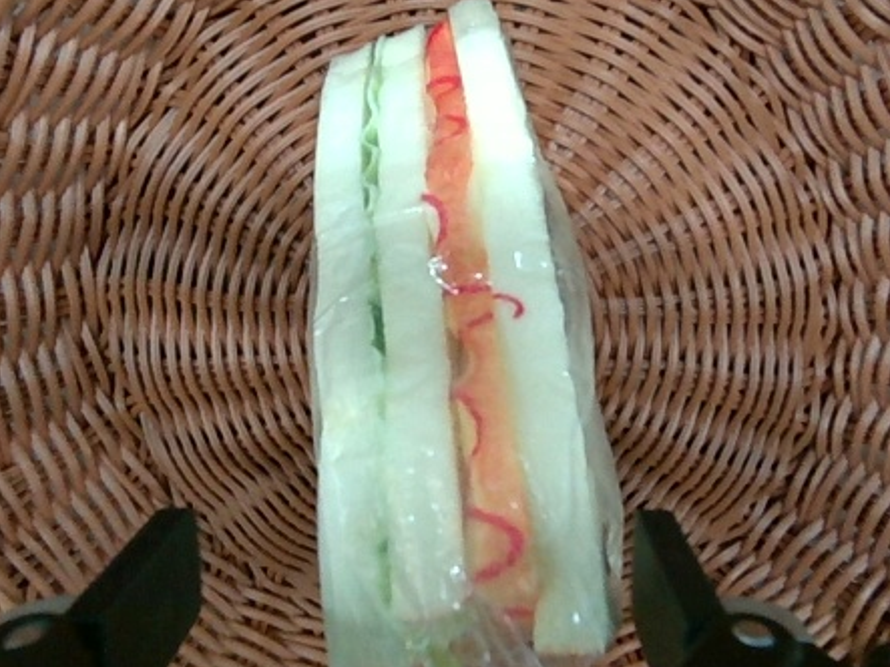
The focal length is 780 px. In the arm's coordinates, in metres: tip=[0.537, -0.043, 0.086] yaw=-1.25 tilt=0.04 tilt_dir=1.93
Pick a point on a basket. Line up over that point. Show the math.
Basket: at (788, 101)
Going straight down, the gripper lands at: (421, 527)
Gap right in the picture ≈ 0.095 m
Gap up in the picture ≈ 0.090 m
Picture right, in the arm's axes = (cos(yaw), sin(yaw)) = (cos(-1.25), sin(-1.25)) = (0.315, -0.949)
Picture up, in the arm's axes = (-sin(yaw), cos(yaw)) = (0.949, 0.315)
Move = gap right × picture right + gap up × picture up = 0.095 × (0.315, -0.949) + 0.090 × (0.949, 0.315) = (0.115, -0.062) m
Goal = tip + move = (0.537, -0.043) + (0.115, -0.062) = (0.652, -0.105) m
Distance to move = √(0.115² + (-0.062)²) = 0.131 m
Lined up already (within 0.02 m)? 0.131 ≥ 0.02, so no
